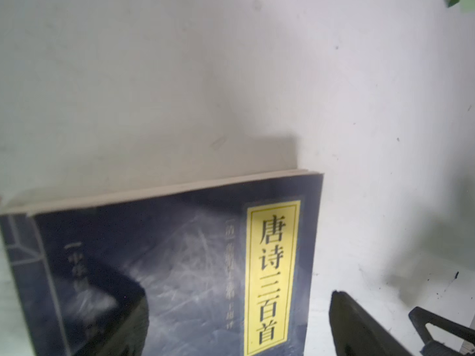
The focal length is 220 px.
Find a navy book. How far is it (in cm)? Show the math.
Pixel: (206, 244)
Edges: (13, 274), (311, 274)
Size in the image = 311 − 13 = 298 px
Physical size ≈ 13.3 cm
Distance = focal length × physical size ÷ size in the image = 220 × 13.3 ÷ 298 = 9.8 cm
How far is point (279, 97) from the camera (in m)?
0.104
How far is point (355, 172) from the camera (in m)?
0.144
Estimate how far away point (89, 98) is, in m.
0.071
